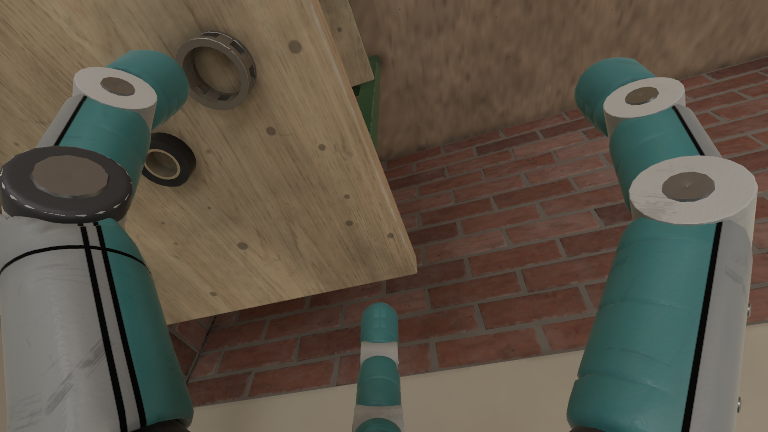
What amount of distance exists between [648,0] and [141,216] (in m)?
1.45

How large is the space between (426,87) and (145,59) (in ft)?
4.19

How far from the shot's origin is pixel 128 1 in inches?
13.20

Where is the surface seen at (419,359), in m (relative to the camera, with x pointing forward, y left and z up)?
(0.787, -0.076, -0.307)

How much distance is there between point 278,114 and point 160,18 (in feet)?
0.43

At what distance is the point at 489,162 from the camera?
1.24 metres

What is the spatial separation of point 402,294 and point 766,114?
111.5 cm

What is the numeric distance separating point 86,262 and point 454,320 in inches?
32.92

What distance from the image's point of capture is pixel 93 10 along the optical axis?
34.0cm

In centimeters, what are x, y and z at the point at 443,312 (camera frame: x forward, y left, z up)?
(85.8, -13.9, -22.5)

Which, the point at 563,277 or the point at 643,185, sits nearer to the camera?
the point at 643,185

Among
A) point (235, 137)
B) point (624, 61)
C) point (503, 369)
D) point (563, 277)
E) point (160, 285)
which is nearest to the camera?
point (624, 61)

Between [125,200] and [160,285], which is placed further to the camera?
[160,285]

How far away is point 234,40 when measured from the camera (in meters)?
0.35

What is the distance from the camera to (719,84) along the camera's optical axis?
3.846 ft

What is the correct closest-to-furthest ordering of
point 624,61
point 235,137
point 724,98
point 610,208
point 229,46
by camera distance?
point 624,61, point 229,46, point 235,137, point 610,208, point 724,98

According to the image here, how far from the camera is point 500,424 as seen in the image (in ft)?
2.13

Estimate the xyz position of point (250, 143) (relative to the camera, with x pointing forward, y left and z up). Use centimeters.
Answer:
(42.6, 15.5, 8.4)

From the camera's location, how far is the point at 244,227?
0.51 m

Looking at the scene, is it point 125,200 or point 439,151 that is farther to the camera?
point 439,151

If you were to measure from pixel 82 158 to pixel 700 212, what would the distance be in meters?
0.11

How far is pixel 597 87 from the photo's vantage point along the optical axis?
0.329ft

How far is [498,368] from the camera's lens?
0.72 meters
